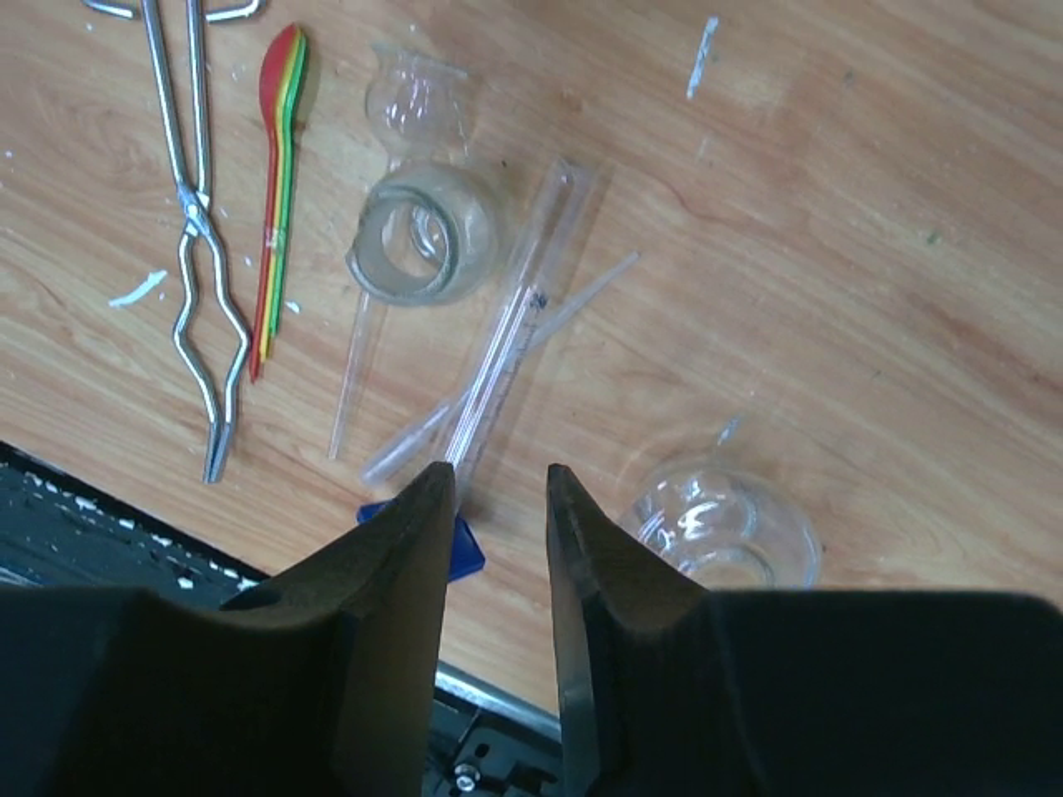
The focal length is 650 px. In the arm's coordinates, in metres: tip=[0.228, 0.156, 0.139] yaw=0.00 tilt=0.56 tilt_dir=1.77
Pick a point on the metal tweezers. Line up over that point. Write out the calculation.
Metal tweezers: at (193, 200)
Spot straight below the gripper: (547, 346)
Error right in the picture: about -0.145 m
Error up in the picture: about 0.058 m
Picture right, in the arm's axes = (cos(yaw), sin(yaw)) = (cos(0.00), sin(0.00)) = (1.000, 0.000)
Picture up, in the arm's axes = (-sin(yaw), cos(yaw)) = (0.000, 1.000)
Move = error right * picture right + error up * picture up = -0.145 * (1.000, 0.000) + 0.058 * (0.000, 1.000) = (-0.145, 0.058) m
Target = tip + move = (0.228, 0.156) + (-0.145, 0.058) = (0.083, 0.214) m
Distance to move = sqrt((-0.145)^2 + 0.058^2) = 0.156 m
Lined up before moving (within 0.02 m)? 0.156 >= 0.02, so no
